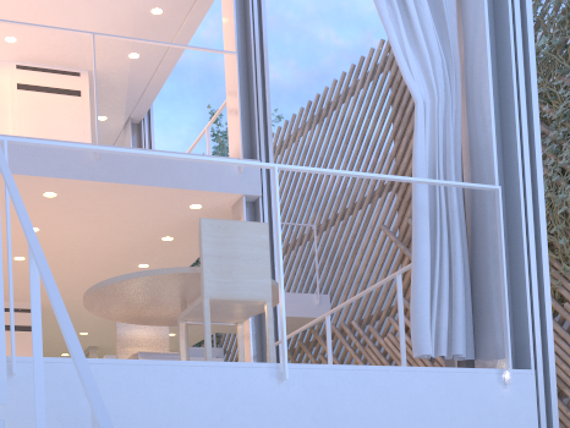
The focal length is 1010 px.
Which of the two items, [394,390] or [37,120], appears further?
[37,120]

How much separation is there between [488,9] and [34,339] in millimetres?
1922

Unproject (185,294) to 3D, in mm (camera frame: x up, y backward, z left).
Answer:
(-237, -3061, 297)

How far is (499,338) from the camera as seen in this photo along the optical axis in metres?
2.81

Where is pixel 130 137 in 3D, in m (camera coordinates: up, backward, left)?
(0.44, -6.69, 0.97)

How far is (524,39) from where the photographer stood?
314cm

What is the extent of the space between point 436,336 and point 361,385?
387 millimetres

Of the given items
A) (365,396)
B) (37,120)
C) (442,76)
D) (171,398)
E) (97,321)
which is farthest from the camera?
(97,321)

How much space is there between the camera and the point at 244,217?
4.71 metres

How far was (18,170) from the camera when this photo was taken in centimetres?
436

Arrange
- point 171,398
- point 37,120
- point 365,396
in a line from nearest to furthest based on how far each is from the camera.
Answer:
point 171,398, point 365,396, point 37,120

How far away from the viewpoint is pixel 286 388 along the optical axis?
8.14ft

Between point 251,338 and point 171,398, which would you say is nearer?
point 171,398

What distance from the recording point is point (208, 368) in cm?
242

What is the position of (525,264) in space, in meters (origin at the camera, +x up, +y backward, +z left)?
(-0.15, -2.88, -0.66)

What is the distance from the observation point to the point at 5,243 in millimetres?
5144

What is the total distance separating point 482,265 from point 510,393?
382mm

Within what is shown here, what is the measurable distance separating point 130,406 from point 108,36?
2.68 meters

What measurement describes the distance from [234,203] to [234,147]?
25 centimetres

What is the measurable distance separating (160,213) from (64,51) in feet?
4.84

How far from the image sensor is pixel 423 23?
3134mm

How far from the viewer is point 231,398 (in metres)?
2.42

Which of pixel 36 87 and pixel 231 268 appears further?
pixel 36 87
